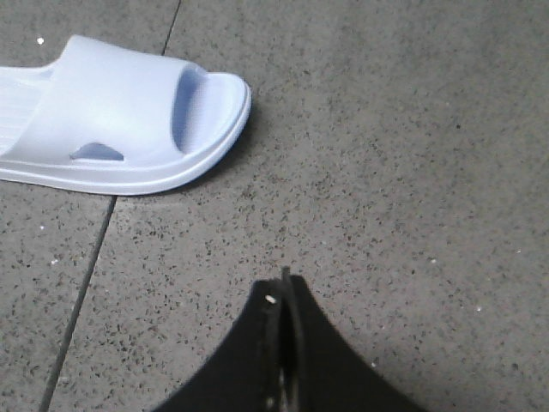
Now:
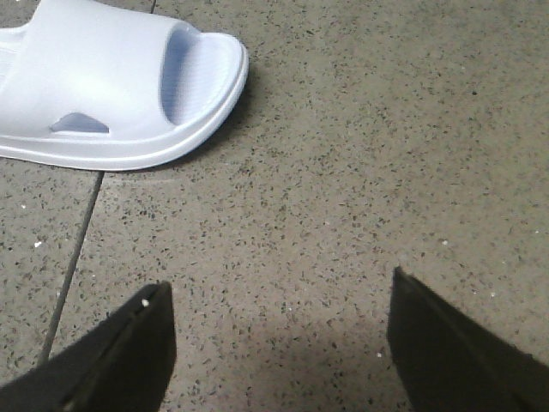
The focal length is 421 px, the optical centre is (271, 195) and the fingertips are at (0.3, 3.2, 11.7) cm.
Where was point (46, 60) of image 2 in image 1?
[70, 96]
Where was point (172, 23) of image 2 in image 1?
[183, 64]
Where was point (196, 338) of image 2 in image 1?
[201, 349]
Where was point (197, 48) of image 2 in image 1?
[205, 86]
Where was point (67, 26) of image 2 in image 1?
[89, 66]
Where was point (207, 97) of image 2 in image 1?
[213, 129]
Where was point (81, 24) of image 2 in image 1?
[102, 65]
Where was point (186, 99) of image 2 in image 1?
[194, 130]
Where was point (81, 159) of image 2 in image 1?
[96, 184]
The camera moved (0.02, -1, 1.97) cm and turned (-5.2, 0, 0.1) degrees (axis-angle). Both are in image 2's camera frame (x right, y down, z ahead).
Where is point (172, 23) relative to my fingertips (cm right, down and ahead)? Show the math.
Match in image 1: (183, 64)
Lens distortion: small
Corrected for the turn = (183, 64) rotated by (5.2, 0, -0.1) degrees = (180, 21)
Shift in x = 180 - 172 = 8 px, too small to triangulate
Depth by eye ~ 26.1 cm
Right of the camera = (x - centre x) * depth / focal length = (172 - 271) * 26.1 / 421 = -6.1 cm
Down from the camera = (y - centre y) * depth / focal length = (23 - 195) * 26.1 / 421 = -10.7 cm
From the fingertips = (right, down, depth) - fingertips = (-6.1, -10.7, 26.1) - (0.3, 3.2, 11.7) = (-6.4, -13.9, 14.4) cm
Would the fingertips close on that exact spot? no
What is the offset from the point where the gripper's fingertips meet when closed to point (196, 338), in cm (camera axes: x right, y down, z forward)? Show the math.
Match in image 1: (201, 349)
Lens distortion: small
Corrected for the turn = (201, 349) rotated by (5.2, 0, -0.1) degrees = (203, 307)
Shift in y = 307 - 338 = -31 px
Pixels from centre = 307 - 195 = 112 px
Depth = (focal length * move down - pixels from centre * move ahead) / shift = (421 * (-1) - 112 * 1.97) / (-31) = (-421 - 220.64) / (-31) = -641.64 / (-31) = 20.7 cm
Right of the camera = (x - centre x) * depth / focal length = (196 - 271) * 20.7 / 421 = -3.7 cm
Down from the camera = (y - centre y) * depth / focal length = (338 - 195) * 20.7 / 421 = 7.0 cm
From the fingertips = (right, down, depth) - fingertips = (-3.7, 7.0, 20.7) - (0.3, 3.2, 11.7) = (-4.0, 3.8, 9.0) cm
Would the fingertips close on that exact spot? no
